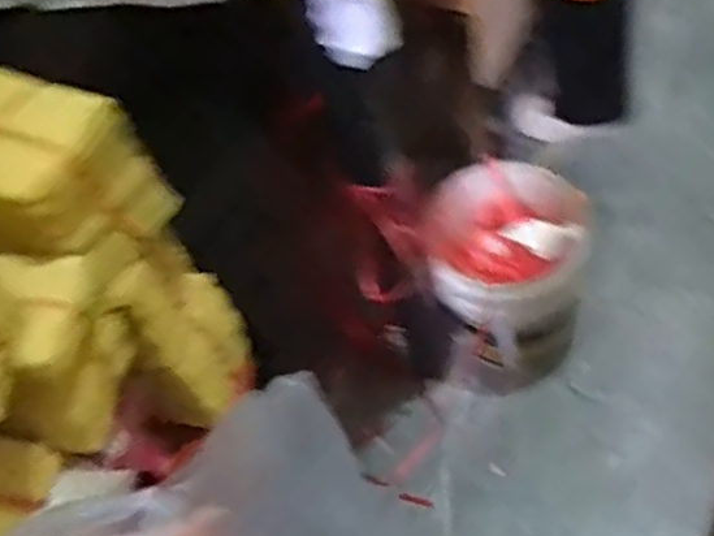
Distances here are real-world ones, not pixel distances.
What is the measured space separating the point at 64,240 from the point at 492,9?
86.1 centimetres

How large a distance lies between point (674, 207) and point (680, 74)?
329 millimetres

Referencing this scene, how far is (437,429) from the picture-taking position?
54.84 inches

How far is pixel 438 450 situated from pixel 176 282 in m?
0.619

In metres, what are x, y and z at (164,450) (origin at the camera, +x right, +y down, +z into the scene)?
(-0.216, 0.217, 0.999)

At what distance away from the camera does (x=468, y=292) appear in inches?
50.83

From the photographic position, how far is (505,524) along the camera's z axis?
1288 millimetres

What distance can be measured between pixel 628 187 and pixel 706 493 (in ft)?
2.347

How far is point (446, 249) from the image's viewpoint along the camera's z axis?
1.362 meters

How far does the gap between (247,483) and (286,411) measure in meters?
0.096

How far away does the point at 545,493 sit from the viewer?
1300 millimetres

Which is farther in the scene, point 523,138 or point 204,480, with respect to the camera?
point 523,138

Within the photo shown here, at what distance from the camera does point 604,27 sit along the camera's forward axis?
4.961 ft

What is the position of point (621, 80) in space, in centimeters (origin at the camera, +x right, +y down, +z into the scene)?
(51.1, -35.7, 158.7)

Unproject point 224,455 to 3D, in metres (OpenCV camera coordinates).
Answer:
(-0.150, 0.224, 0.996)

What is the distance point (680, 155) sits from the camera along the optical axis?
5.545ft

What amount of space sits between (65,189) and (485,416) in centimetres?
83.8

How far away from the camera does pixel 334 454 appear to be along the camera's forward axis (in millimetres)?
1039

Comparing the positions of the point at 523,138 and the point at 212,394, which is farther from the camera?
the point at 523,138

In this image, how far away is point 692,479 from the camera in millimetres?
1246
